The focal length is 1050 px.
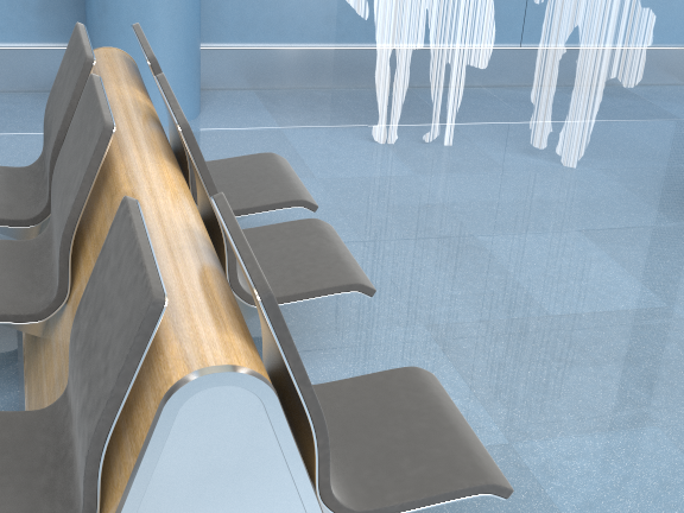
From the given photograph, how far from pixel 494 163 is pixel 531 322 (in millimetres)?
1737

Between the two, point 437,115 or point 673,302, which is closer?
point 673,302

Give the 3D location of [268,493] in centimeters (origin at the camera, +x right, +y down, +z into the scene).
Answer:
(-13, 44, 192)

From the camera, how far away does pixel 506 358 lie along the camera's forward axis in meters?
3.51

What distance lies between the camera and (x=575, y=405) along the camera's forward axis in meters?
3.27

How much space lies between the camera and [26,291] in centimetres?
289

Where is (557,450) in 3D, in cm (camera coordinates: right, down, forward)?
(63, 56, 303)

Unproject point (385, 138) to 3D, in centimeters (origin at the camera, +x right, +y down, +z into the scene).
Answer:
(23, -61, 550)

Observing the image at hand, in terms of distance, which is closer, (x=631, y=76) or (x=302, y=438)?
(x=302, y=438)

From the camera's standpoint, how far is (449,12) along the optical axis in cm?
527

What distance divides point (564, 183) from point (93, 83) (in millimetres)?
2822

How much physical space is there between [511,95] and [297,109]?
4.69 ft

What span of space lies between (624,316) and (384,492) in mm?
1962

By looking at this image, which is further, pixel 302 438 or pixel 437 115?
pixel 437 115

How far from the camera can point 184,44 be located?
544 centimetres

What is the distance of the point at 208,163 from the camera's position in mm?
3927

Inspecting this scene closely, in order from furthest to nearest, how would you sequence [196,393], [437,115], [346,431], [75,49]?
[437,115]
[75,49]
[346,431]
[196,393]

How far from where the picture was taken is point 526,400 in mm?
3273

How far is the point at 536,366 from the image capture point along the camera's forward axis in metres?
3.48

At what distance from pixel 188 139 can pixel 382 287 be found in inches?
55.9

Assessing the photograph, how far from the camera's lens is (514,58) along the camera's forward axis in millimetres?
6676

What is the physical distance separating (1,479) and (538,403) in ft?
5.70

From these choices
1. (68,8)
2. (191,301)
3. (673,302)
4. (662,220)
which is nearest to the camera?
(191,301)
